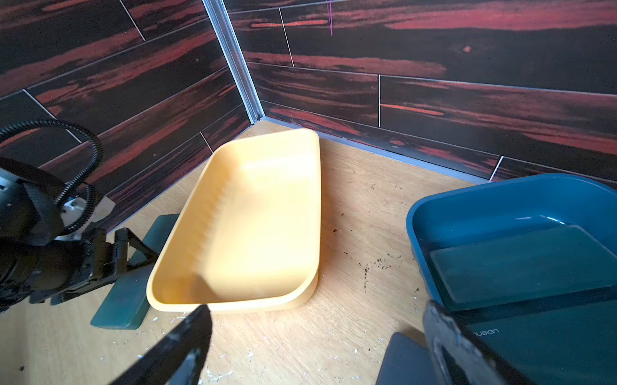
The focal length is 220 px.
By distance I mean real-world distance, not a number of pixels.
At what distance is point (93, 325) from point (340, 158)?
0.516m

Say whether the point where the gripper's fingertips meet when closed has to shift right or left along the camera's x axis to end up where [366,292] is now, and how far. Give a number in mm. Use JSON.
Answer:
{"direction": "right", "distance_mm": 72}

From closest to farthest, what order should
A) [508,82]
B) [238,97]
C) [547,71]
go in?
[547,71] < [508,82] < [238,97]

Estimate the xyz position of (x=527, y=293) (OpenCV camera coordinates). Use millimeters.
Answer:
(243, 108, 242)

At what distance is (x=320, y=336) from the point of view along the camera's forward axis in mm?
281

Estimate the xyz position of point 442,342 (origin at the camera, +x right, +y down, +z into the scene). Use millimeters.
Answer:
(52, 57, 86)

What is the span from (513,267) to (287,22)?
55.1 cm

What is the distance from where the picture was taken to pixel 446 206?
0.301 meters

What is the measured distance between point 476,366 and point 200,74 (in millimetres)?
716

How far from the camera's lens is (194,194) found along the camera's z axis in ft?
1.315

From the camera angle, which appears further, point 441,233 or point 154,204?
point 154,204

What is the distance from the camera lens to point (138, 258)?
1.100 ft

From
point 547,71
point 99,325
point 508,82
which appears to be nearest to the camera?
point 547,71

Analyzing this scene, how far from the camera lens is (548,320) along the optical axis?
0.732 feet

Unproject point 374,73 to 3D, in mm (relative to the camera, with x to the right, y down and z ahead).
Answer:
(118, -208, 410)

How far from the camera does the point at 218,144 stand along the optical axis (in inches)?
27.12

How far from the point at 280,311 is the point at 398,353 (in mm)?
159

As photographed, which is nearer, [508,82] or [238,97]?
[508,82]

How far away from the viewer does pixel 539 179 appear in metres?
0.281

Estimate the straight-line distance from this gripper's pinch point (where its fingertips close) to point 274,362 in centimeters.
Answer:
24.2

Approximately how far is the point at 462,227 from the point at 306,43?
44.2 centimetres

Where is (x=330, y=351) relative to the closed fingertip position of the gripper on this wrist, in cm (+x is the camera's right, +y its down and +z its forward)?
(1.8, 13.7, 17.5)

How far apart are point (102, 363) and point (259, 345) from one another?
0.245 metres

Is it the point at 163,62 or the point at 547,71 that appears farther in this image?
the point at 163,62

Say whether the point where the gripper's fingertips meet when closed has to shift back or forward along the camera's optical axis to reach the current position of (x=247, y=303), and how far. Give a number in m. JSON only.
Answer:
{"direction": "forward", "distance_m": 0.166}

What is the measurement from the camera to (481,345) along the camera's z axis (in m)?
0.072

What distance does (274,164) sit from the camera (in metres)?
0.519
